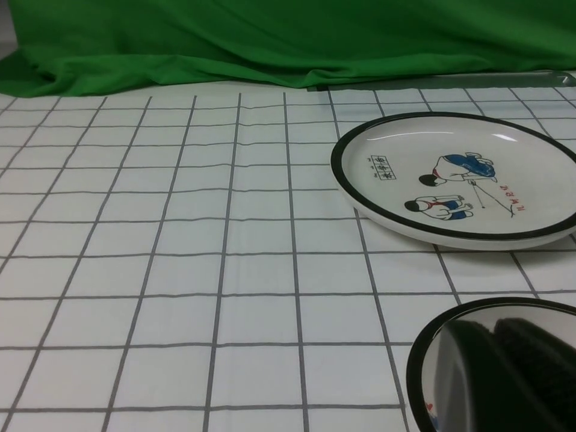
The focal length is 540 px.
[INFO] the black-rimmed cartoon bowl near (416, 366) z-depth: 8.7 inches
[INFO] distance the point at (380, 399) to the black-rimmed cartoon bowl near (416, 366): 2.1 inches
[INFO] the point at (507, 277) depth estimate: 13.3 inches
[INFO] Euclidean distance the point at (375, 345) to the point at (507, 277): 4.1 inches
